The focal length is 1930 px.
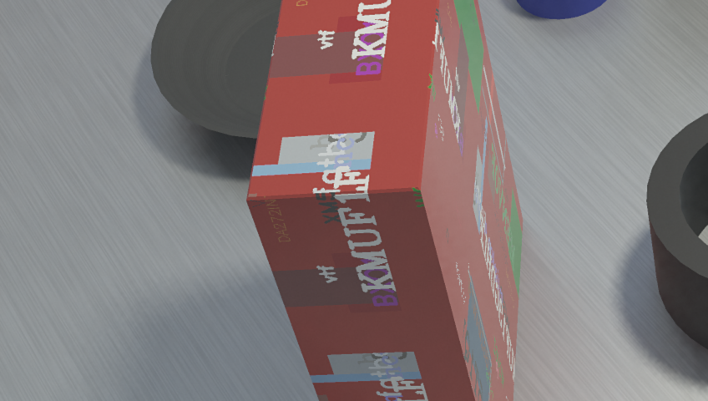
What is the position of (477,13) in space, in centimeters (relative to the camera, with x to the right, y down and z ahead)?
(4.7, -7.1, 73.5)

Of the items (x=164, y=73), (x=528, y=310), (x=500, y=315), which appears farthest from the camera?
(x=164, y=73)

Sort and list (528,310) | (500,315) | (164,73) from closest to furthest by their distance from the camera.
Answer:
(500,315), (528,310), (164,73)

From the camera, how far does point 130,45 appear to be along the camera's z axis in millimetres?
961

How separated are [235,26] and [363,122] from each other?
336mm

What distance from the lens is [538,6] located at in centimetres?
91.1

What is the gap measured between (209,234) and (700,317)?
23.0cm

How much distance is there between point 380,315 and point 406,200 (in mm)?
60

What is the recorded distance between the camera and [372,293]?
63.8 cm

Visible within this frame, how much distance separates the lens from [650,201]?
0.765m

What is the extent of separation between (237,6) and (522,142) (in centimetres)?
17.1

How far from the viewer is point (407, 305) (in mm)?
641

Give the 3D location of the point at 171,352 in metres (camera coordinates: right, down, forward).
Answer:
(-0.078, 0.065, 0.826)

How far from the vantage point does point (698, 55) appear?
2.884ft

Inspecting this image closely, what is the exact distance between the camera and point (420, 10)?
0.649m

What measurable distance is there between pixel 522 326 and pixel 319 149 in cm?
21.1

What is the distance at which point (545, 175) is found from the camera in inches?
33.46

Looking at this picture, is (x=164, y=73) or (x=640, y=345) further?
(x=164, y=73)

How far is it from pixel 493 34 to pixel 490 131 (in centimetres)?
17.1

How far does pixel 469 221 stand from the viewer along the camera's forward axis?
2.258 feet

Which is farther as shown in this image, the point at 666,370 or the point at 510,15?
the point at 510,15

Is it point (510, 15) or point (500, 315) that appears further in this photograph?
point (510, 15)

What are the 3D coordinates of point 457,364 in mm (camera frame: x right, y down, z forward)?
(35, 56, 663)
